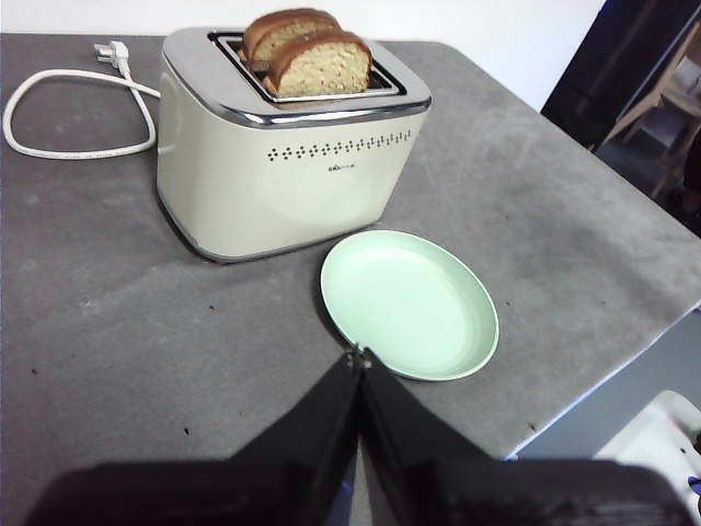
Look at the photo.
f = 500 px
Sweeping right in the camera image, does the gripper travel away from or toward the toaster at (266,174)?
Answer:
away from
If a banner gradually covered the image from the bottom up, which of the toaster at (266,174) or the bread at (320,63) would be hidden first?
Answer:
the toaster
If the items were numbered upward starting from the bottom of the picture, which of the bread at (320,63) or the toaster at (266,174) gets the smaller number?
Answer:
the toaster
